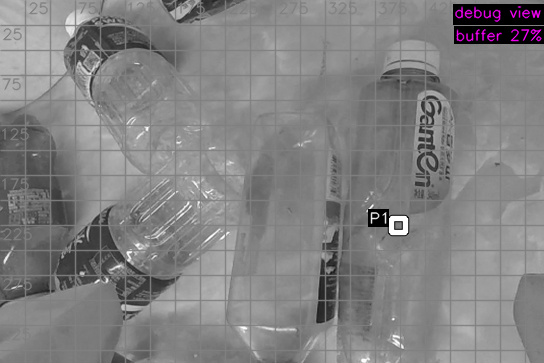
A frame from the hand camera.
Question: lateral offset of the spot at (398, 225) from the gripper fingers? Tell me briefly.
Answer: From here, 4.1 cm to the right.

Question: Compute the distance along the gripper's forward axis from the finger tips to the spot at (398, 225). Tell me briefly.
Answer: Looks like 8.7 cm.

